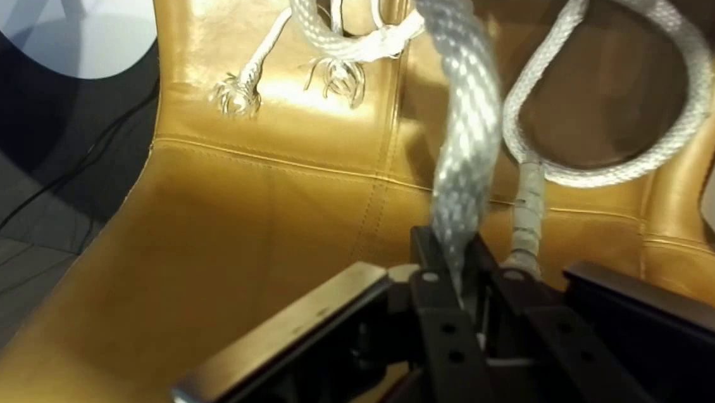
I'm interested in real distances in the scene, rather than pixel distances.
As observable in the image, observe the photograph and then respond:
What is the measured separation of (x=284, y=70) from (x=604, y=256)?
0.944ft

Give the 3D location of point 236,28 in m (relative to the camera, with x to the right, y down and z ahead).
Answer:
(-0.099, -0.142, 0.386)

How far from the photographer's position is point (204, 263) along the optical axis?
33.0 cm

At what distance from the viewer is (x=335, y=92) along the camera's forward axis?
389 millimetres

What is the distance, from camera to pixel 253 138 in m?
0.413

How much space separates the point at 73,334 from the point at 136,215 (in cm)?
10.6

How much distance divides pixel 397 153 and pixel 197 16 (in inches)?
7.83

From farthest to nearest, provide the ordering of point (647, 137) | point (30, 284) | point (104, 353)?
point (30, 284), point (647, 137), point (104, 353)

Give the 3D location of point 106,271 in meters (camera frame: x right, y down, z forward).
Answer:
(-0.168, 0.047, 0.314)

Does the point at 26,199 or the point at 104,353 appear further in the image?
the point at 26,199

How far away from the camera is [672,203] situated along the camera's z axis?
0.350 m

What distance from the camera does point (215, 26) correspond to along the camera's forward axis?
0.388m

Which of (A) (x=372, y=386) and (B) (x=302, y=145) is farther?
(B) (x=302, y=145)

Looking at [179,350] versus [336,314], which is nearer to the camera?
[336,314]

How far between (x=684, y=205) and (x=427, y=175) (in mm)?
197

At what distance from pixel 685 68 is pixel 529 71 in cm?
10.1

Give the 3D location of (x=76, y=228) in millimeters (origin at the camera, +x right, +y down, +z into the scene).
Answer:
(-908, 88, 1523)

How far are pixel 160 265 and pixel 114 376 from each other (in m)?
0.083

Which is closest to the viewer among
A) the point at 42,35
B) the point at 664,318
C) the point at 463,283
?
the point at 664,318

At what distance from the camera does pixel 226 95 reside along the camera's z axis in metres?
0.405

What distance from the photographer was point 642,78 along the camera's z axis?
326 millimetres

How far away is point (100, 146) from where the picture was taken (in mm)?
1369

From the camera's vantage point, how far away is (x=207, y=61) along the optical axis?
1.316ft
